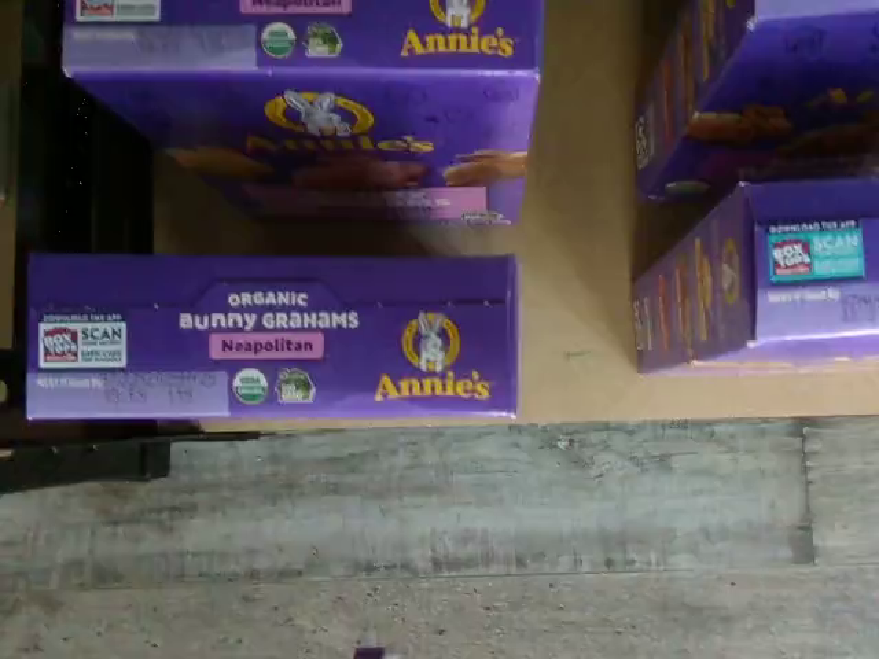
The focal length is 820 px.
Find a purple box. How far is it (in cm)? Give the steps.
Location: (142, 337)
Edge pixels: (30, 337), (517, 337)
Size in the image = 517 - 30 = 487 px
Physical size: about 13.5 cm
Distance = focal length * physical size / size in the image = 820 * 13.5 / 487 = 22.7 cm
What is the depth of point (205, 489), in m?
0.503
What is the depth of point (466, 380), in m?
0.225
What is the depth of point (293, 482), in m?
0.499
